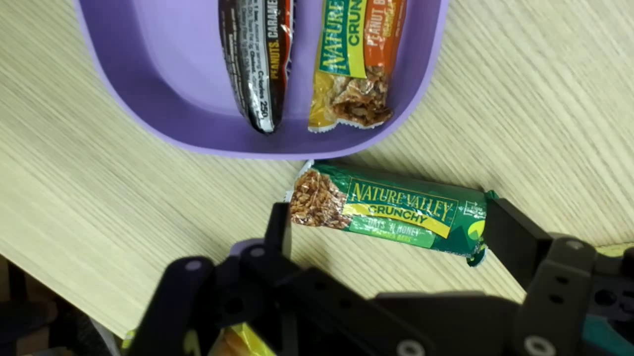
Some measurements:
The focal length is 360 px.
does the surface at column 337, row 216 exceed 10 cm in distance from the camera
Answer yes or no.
Yes.

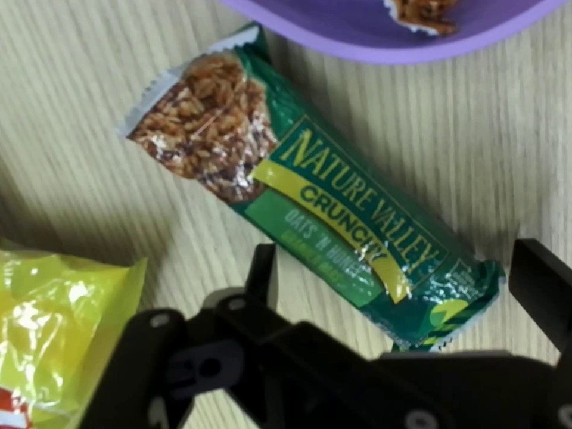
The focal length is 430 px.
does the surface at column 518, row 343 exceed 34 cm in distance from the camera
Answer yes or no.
No.

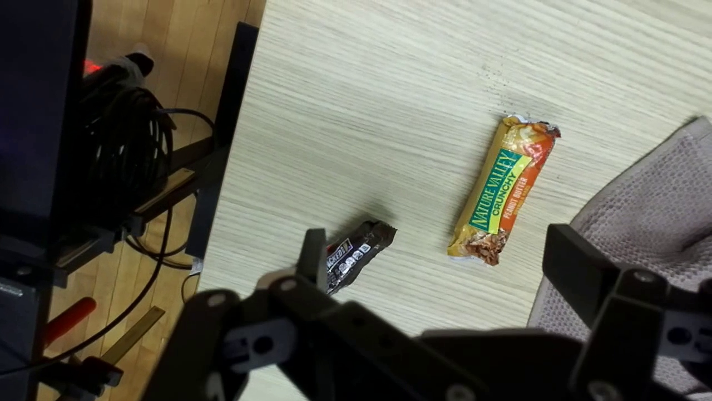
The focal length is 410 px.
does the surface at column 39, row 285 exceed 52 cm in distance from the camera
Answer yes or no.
No.

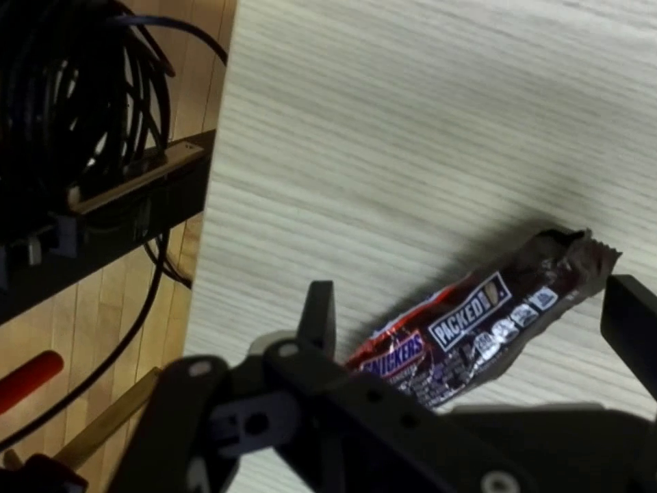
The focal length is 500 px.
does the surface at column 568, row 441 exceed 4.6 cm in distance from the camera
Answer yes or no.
Yes.

